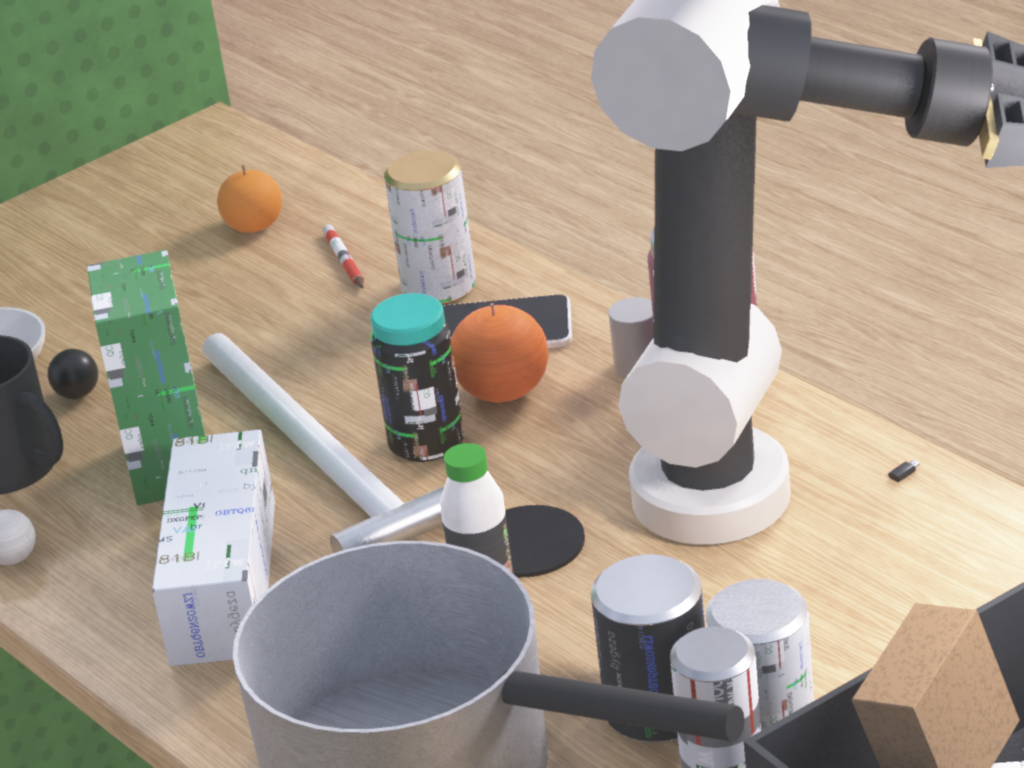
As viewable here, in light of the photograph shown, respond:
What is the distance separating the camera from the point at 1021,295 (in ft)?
11.935

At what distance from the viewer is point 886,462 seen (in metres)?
2.042

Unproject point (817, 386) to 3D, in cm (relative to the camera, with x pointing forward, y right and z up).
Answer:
(350.5, 40.3, -0.3)

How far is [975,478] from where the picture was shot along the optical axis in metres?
2.013

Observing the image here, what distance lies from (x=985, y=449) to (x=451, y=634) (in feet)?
5.312

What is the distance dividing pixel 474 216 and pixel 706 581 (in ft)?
6.869

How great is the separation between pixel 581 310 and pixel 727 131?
19.33 inches

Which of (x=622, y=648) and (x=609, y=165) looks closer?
(x=622, y=648)

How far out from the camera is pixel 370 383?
2.217m

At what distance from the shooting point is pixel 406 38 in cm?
453.3

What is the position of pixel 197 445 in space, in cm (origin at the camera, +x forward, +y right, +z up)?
(203.8, -24.1, -4.7)

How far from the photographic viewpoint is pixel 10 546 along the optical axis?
2030 mm

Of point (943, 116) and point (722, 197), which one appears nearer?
point (943, 116)

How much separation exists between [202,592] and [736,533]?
0.397m

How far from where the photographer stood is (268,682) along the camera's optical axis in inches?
71.39

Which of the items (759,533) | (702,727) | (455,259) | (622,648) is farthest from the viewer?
(455,259)

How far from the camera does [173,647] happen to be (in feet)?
6.290
